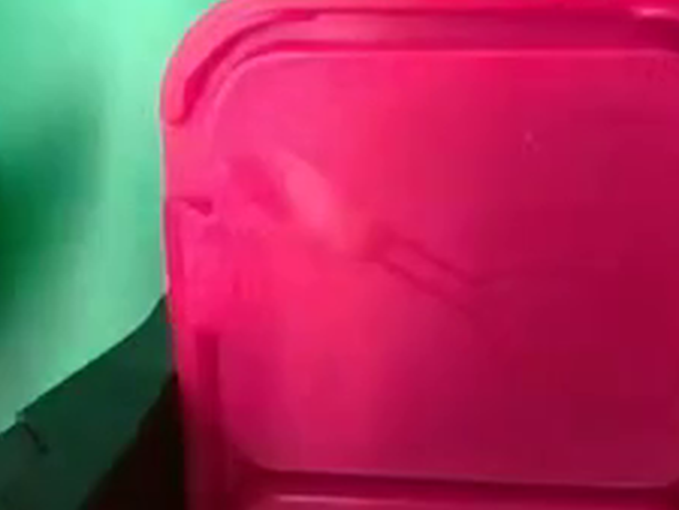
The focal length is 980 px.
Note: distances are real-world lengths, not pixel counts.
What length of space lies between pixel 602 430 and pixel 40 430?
43 mm

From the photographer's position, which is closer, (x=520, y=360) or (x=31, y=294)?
(x=520, y=360)

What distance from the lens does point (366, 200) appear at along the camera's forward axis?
2.96 inches

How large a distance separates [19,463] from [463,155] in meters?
0.039

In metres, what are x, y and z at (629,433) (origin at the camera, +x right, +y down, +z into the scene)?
(0.023, 0.014, 0.078)

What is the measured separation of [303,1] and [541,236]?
0.083 ft

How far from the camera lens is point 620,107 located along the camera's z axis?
71mm

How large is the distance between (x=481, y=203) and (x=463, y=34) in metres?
0.013

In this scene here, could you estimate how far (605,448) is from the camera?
0.256 feet

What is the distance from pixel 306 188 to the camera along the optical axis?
7.6 cm

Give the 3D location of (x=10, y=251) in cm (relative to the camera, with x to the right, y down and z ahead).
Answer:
(-6.1, -0.1, 18.2)

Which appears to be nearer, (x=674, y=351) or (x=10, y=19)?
(x=674, y=351)

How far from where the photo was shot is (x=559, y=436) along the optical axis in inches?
3.08

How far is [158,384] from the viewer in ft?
0.270

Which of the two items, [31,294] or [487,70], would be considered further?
[31,294]

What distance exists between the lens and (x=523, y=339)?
0.251 ft

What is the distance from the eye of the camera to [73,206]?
0.180 meters

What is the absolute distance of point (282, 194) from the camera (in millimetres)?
76

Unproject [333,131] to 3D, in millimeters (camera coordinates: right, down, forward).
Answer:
(0, -10, 74)

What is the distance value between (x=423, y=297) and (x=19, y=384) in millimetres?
132
